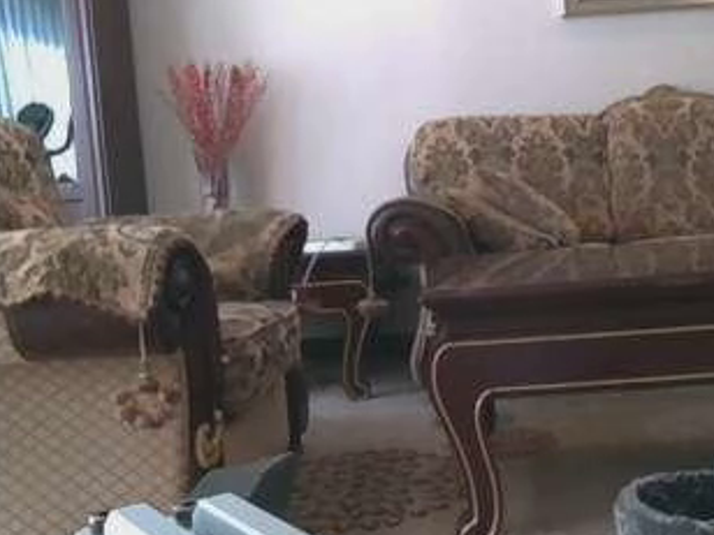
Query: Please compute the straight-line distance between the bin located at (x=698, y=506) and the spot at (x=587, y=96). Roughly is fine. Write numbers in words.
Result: Nine feet.
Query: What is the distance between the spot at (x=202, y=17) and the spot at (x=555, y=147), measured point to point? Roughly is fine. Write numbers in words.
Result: Five feet.
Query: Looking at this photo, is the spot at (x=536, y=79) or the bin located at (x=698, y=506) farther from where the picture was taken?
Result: The spot at (x=536, y=79).
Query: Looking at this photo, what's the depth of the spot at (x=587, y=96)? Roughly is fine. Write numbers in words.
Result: Twelve feet.
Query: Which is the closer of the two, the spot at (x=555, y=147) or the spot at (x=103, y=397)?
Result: The spot at (x=103, y=397).
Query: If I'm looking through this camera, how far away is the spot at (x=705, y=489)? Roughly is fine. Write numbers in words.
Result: Four feet.
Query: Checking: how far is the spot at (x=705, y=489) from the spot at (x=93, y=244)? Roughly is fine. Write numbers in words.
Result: Three feet.
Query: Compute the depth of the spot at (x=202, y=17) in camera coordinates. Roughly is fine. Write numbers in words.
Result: Twelve feet.
